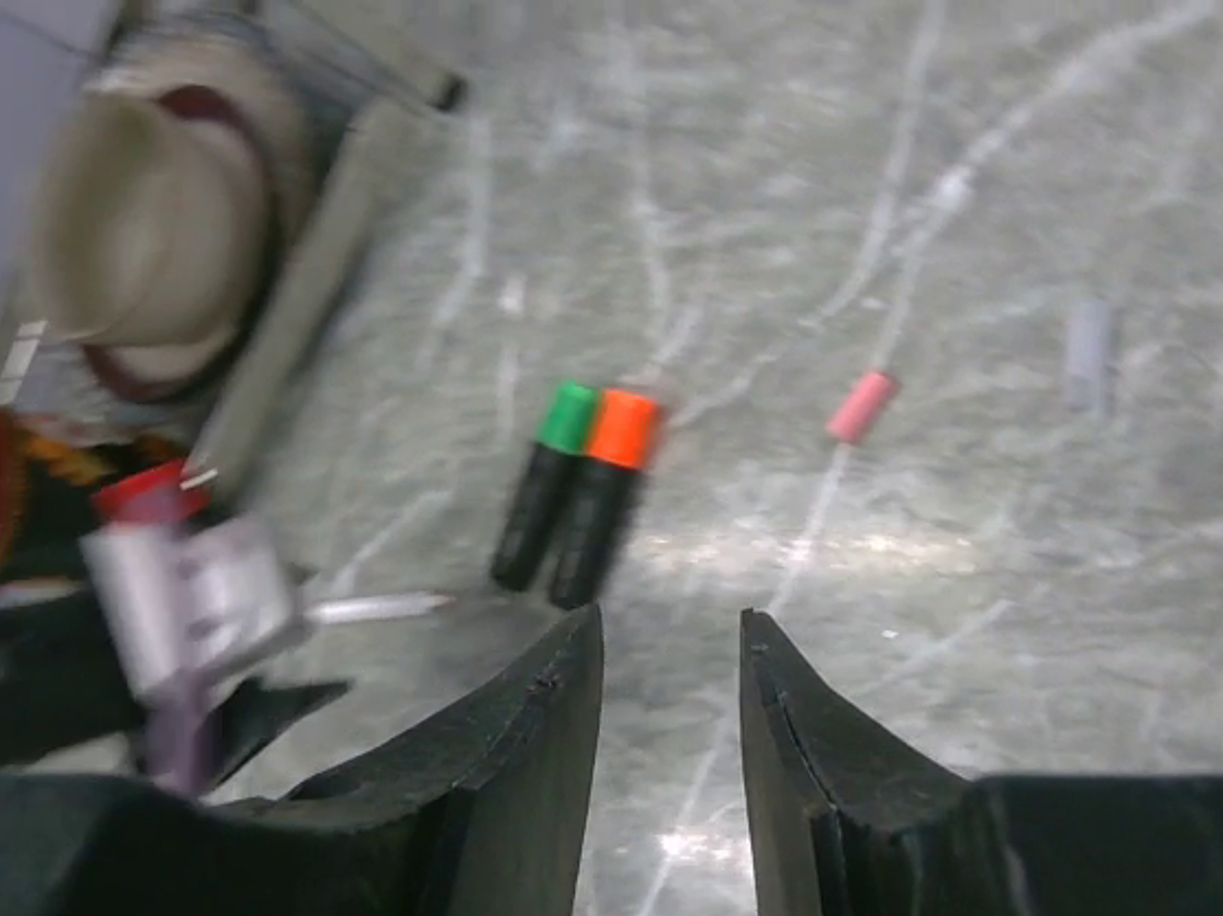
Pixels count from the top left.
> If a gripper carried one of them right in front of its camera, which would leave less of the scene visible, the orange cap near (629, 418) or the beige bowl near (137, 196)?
The beige bowl
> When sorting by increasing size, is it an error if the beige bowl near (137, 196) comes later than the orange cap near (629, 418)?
No
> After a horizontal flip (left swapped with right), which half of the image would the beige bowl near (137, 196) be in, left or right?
Right
